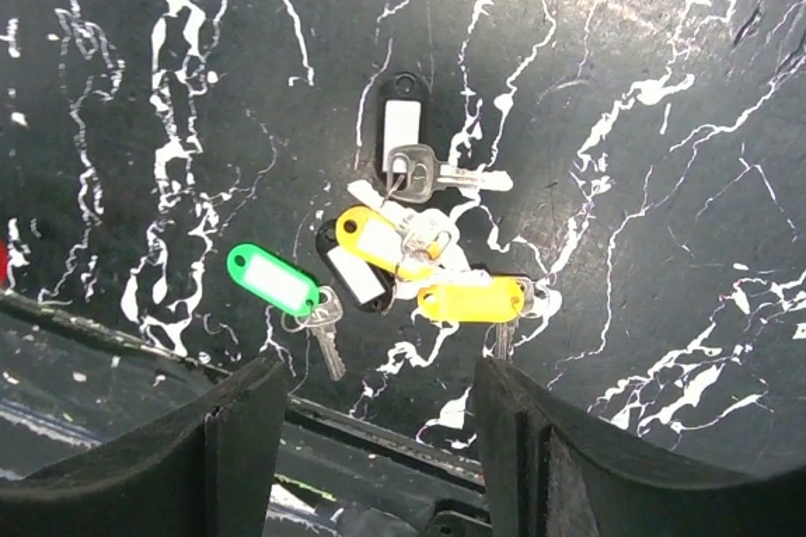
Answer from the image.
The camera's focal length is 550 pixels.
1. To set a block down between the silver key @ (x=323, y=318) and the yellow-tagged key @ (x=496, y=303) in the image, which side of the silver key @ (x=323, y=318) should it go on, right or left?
right
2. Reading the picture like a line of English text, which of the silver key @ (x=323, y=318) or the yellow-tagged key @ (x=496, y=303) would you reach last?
the yellow-tagged key
